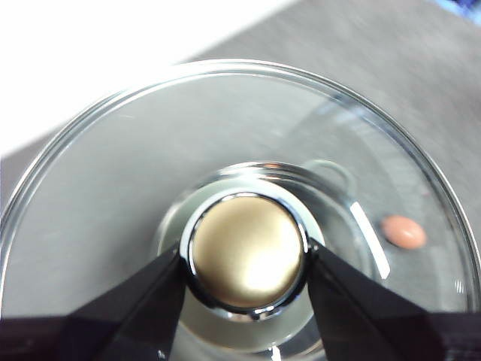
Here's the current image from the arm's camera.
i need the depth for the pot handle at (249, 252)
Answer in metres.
0.107 m
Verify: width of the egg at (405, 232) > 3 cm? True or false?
true
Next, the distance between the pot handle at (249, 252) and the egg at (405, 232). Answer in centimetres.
44.7 cm
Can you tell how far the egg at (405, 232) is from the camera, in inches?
19.3 in
